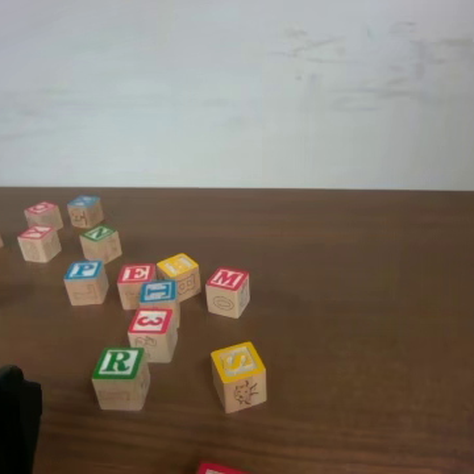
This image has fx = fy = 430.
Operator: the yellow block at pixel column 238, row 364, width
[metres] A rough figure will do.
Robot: 0.03 metres.
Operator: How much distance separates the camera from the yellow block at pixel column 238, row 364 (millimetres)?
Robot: 292 millimetres.
